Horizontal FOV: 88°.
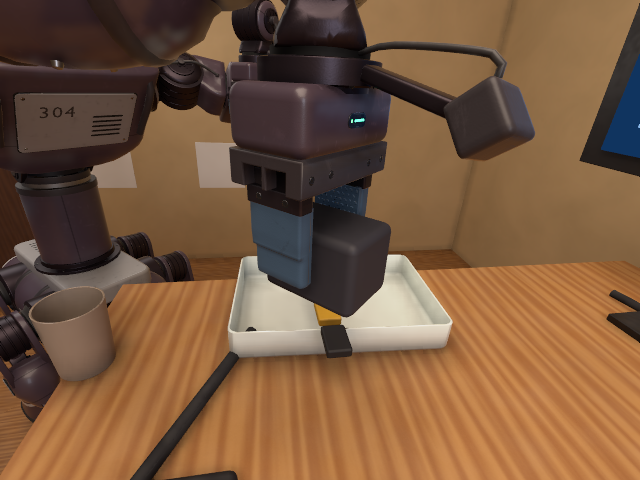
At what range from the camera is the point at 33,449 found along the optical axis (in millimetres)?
318

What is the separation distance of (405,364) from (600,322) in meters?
0.359

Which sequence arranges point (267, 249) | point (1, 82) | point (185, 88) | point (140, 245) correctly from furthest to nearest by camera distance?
point (140, 245), point (185, 88), point (1, 82), point (267, 249)

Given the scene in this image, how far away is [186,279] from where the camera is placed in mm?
1094

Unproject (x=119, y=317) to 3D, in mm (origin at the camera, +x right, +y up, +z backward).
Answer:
(-297, -115, -494)

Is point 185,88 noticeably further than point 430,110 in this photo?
Yes

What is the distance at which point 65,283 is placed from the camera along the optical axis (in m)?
0.806

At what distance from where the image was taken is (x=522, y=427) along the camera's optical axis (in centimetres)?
36.4

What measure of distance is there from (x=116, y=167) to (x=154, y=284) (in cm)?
157.6

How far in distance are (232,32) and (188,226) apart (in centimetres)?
108.9

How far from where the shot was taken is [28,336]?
0.760m

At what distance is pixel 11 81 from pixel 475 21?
2082mm

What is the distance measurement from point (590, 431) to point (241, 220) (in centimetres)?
191.9

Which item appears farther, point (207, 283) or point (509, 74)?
point (509, 74)

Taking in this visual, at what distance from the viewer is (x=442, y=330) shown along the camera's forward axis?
1.471 feet

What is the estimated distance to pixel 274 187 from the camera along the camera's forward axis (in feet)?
0.603

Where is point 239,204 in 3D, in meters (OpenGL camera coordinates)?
(-0.492, 0.217, -2.036)

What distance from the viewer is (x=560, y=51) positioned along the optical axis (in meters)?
1.526

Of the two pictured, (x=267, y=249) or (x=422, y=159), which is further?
(x=422, y=159)

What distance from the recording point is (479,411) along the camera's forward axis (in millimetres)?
380

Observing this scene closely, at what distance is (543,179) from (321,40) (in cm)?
185.4

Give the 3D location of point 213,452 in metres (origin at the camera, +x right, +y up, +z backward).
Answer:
(-0.104, -0.207, -0.324)

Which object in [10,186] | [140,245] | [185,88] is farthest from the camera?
[10,186]
